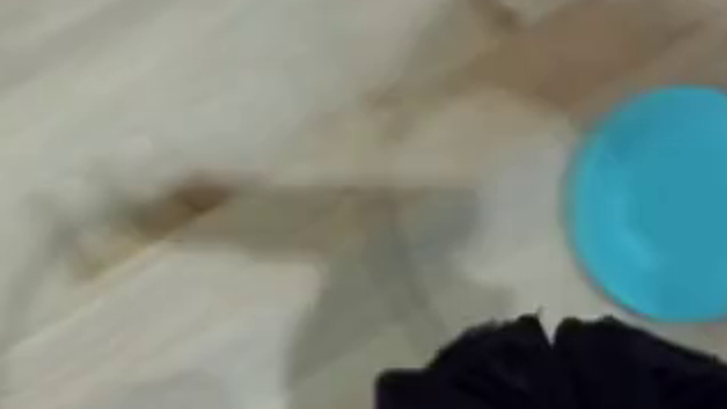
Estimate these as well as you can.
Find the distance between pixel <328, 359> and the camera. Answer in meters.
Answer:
About 0.388 m
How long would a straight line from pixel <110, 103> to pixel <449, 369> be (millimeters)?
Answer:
About 270 mm
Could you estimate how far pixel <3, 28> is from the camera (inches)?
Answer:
About 15.2 in
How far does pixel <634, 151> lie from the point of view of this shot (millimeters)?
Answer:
About 408 mm
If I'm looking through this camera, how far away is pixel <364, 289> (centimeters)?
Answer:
About 39.3 cm
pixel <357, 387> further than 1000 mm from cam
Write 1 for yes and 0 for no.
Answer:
0
